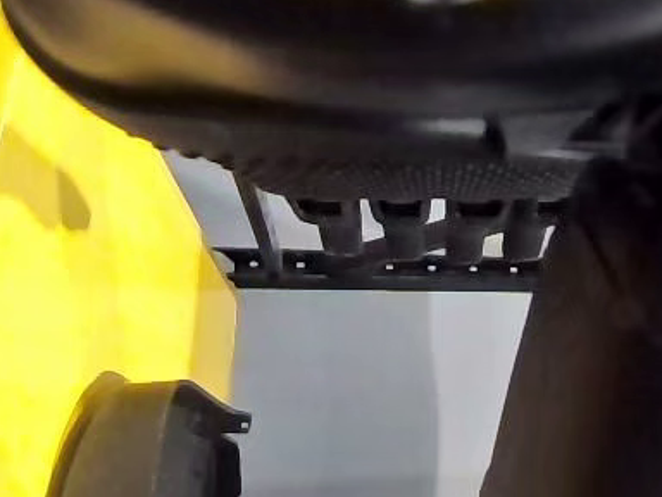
### Work out how far the spot at (388, 175) is from the camera's viewpoint. No need to be exact.
Close to 0.07 meters.

### Find out if the spot at (12, 266) is farther than 0.12 meters from the camera
Yep

### Answer this for the image: the spot at (9, 447) closer to the camera than the spot at (652, 463)?
Nope

